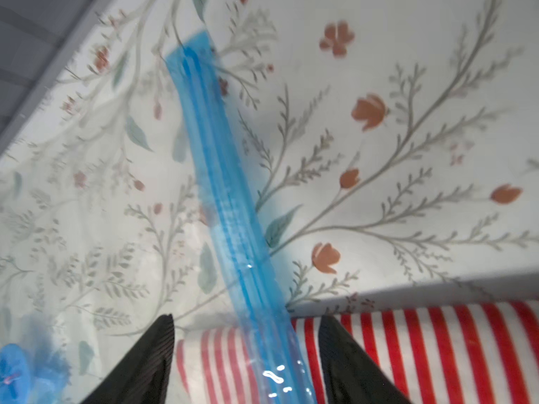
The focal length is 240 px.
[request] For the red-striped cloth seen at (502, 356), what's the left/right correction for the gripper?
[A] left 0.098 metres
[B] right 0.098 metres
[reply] B
